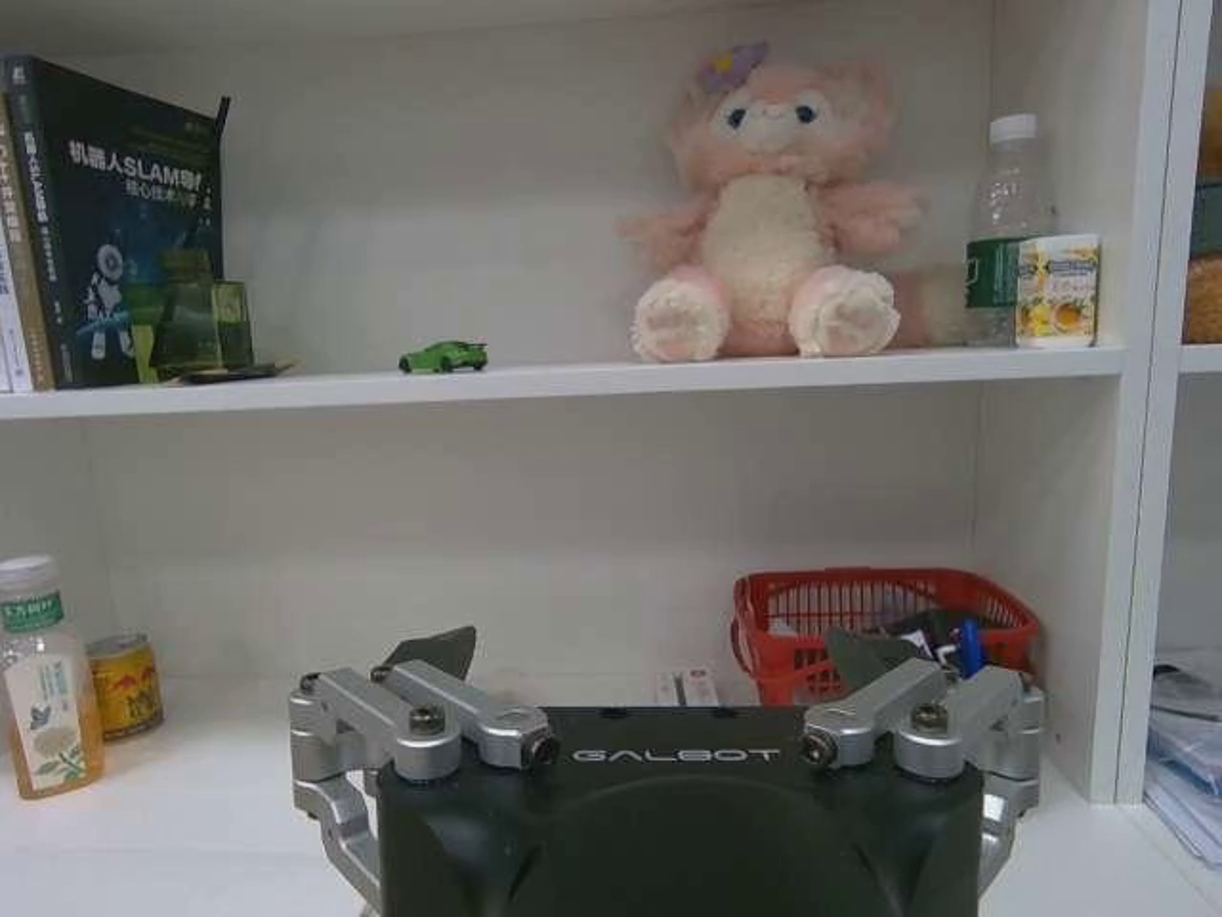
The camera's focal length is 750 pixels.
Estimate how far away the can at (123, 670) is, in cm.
73.5
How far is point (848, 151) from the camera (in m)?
0.627
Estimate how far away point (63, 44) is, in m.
0.725
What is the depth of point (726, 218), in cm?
63.2
